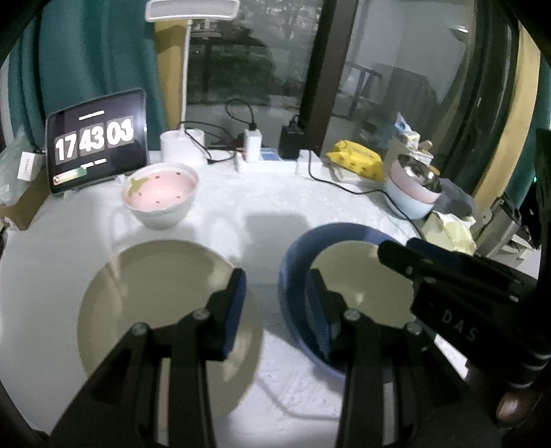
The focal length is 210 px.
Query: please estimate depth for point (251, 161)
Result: 16.0 in from the camera.
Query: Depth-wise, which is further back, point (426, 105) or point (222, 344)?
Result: Point (426, 105) sits farther back.
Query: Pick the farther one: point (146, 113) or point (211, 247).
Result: That would be point (146, 113).
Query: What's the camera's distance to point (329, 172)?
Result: It's 18.8 in away.
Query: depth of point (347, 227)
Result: It's roughly 8.8 in from the lens.
